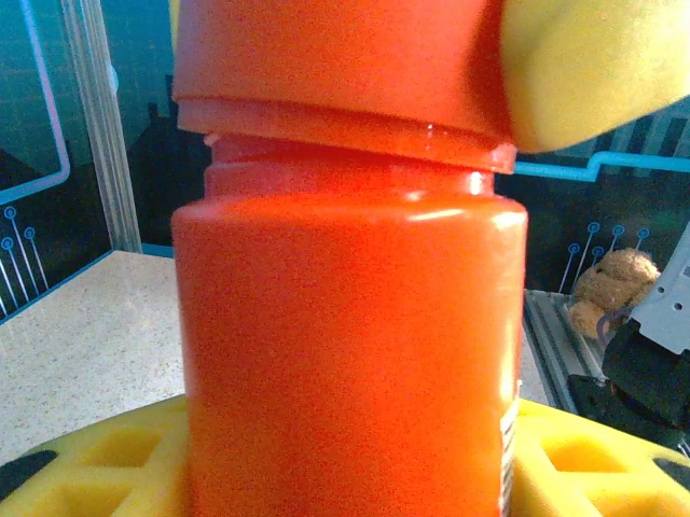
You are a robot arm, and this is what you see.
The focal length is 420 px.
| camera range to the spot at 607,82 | 4.0 cm |
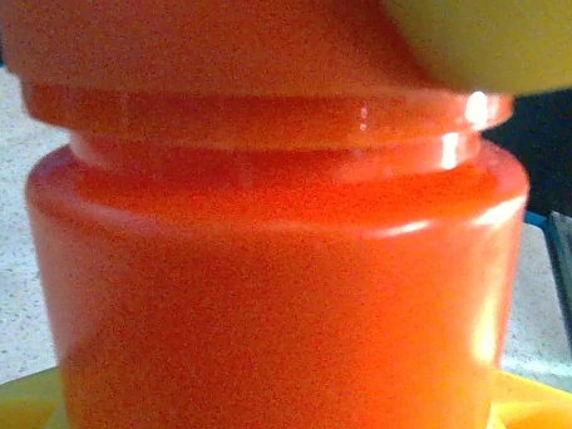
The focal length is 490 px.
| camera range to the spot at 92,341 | 4.9 cm |
